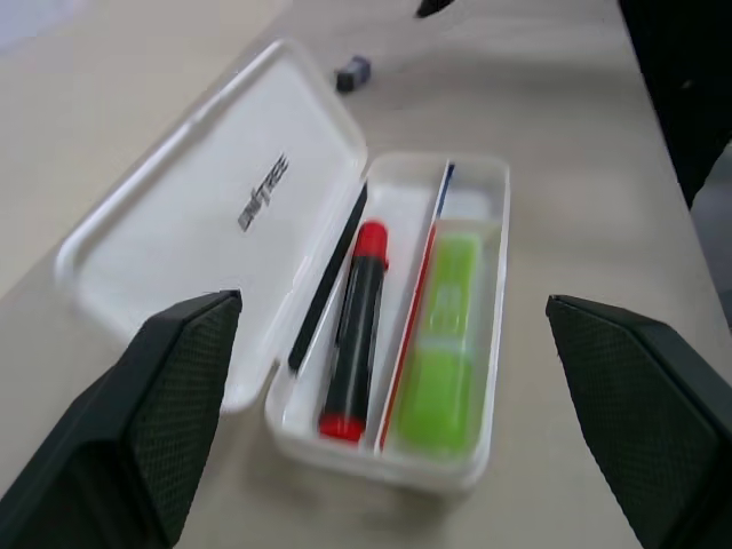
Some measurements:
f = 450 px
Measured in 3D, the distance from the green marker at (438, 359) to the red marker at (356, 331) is 3.8 cm.
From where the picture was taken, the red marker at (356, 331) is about 20.1 cm away.
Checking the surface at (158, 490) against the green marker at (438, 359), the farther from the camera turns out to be the green marker at (438, 359).
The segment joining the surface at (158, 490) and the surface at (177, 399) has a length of 1.3 cm.
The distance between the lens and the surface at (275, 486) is 16.7 cm.
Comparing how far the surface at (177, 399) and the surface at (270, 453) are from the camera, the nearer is the surface at (177, 399).
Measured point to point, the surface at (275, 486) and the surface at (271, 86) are 18.3 cm apart.
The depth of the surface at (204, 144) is 18.3 cm.
